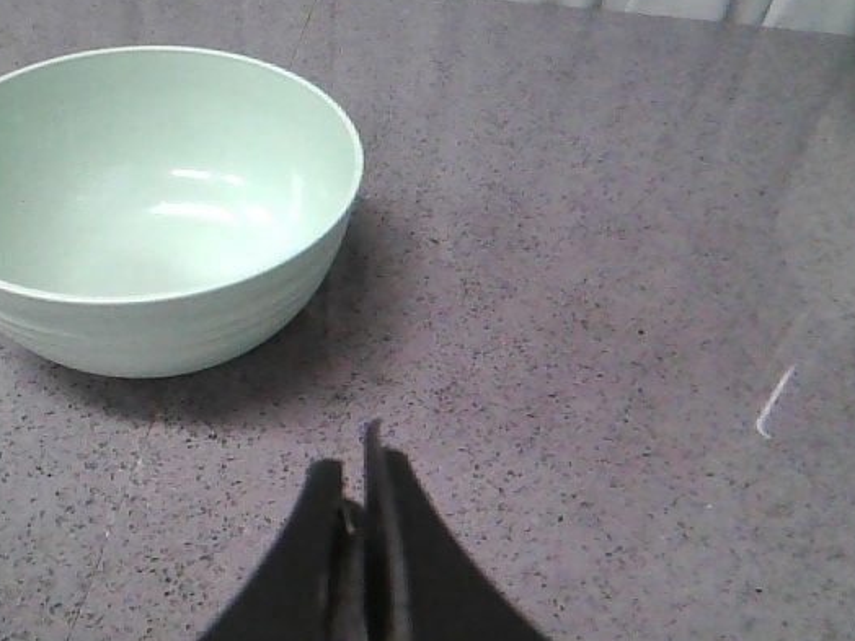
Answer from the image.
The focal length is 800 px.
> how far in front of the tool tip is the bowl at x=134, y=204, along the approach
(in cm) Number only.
34.4
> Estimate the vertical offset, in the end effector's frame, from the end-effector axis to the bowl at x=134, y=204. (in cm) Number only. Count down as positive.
3.8
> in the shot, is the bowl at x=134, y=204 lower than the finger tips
no
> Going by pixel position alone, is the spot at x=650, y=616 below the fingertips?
yes
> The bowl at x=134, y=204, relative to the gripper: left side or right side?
left
